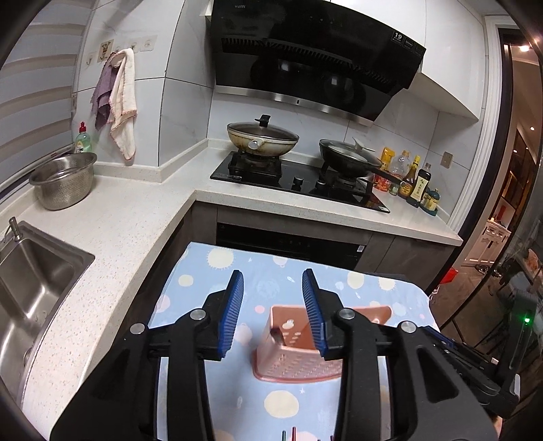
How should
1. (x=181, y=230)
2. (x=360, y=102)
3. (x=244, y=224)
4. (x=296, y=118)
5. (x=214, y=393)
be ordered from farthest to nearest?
1. (x=296, y=118)
2. (x=360, y=102)
3. (x=244, y=224)
4. (x=181, y=230)
5. (x=214, y=393)

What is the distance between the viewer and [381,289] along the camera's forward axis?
0.485m

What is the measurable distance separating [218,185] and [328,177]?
0.535 meters

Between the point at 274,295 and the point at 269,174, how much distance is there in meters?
0.562

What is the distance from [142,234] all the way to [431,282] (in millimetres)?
1411

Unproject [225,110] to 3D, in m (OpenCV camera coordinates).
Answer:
(-0.260, -0.611, 1.034)

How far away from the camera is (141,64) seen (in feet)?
1.376

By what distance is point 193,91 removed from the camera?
0.716m

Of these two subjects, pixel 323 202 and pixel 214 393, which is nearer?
pixel 214 393

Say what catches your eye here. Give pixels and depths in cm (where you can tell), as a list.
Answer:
- white counter [112, 217]: 42.3 cm
- dotted blue tablecloth [221, 271]: 44.3 cm
- sink [31, 282]
- dark red chopstick [276, 334]: 20.2 cm
- steel bowl [63, 180]
- pink slotted utensil basket [292, 360]: 20.9 cm

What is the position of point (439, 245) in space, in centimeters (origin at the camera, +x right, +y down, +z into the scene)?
(84.0, 12.9, 79.6)

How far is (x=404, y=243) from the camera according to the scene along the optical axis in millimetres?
780

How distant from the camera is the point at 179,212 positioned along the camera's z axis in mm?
526

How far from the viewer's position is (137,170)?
1.954 ft

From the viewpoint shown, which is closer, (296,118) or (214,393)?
(214,393)

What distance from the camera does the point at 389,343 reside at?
6.2 cm

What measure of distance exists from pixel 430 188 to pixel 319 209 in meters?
0.985

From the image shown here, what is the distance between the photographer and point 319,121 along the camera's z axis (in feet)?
3.495
